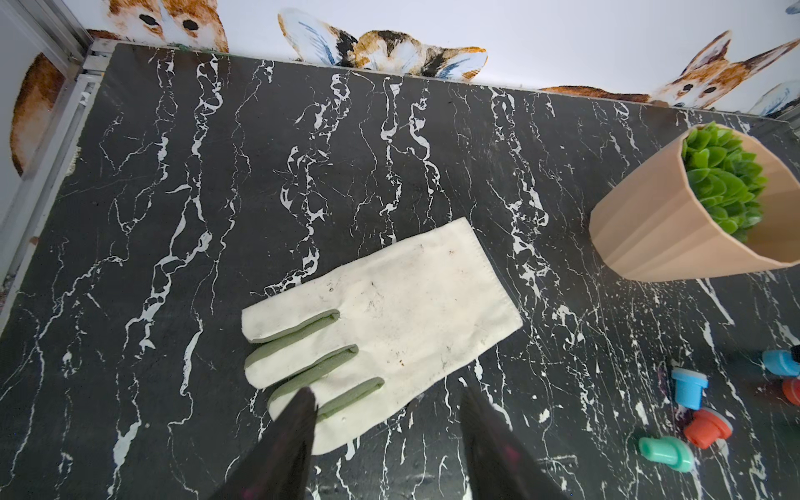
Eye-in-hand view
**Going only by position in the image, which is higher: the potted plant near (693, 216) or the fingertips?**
the potted plant near (693, 216)

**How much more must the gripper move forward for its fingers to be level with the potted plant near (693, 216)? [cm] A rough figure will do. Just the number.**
16

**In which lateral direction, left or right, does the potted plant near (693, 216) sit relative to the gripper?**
right

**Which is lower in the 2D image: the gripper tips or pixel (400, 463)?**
pixel (400, 463)

